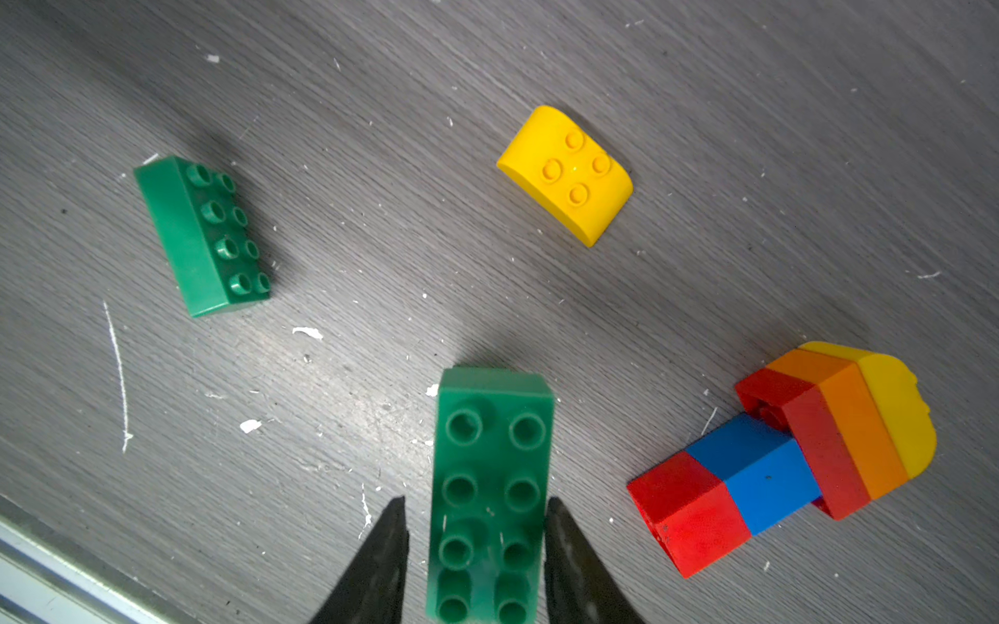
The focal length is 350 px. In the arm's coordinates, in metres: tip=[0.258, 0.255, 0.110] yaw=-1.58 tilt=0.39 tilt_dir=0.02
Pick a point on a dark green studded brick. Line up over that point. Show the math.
Dark green studded brick: at (491, 475)
Going straight down, the gripper lands at: (485, 514)
Error right in the picture ≈ 0.001 m
Error up in the picture ≈ 0.013 m
Picture right, in the arm's axes = (cos(yaw), sin(yaw)) = (cos(-1.58), sin(-1.58)) = (-0.009, -1.000)
Picture up, in the arm's axes = (-sin(yaw), cos(yaw)) = (1.000, -0.009)
Move = error right * picture right + error up * picture up = 0.001 * (-0.009, -1.000) + 0.013 * (1.000, -0.009) = (0.013, -0.001) m
Goal = tip + move = (0.258, 0.255) + (0.013, -0.001) = (0.271, 0.254) m
Length of the move = sqrt(0.013^2 + (-0.001)^2) = 0.013 m
Lined up already (within 0.02 m)? 0.013 < 0.02, so yes
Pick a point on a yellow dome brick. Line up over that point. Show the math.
Yellow dome brick: at (564, 174)
Going straight down, the gripper lands at: (485, 514)
Error right in the picture ≈ 0.034 m
Error up in the picture ≈ 0.105 m
Picture right, in the arm's axes = (cos(yaw), sin(yaw)) = (cos(-1.58), sin(-1.58)) = (-0.009, -1.000)
Picture up, in the arm's axes = (-sin(yaw), cos(yaw)) = (1.000, -0.009)
Move = error right * picture right + error up * picture up = 0.034 * (-0.009, -1.000) + 0.105 * (1.000, -0.009) = (0.105, -0.035) m
Goal = tip + move = (0.258, 0.255) + (0.105, -0.035) = (0.363, 0.220) m
Length of the move = sqrt(0.105^2 + (-0.035)^2) = 0.111 m
Lined up already (within 0.02 m)? 0.111 >= 0.02, so no
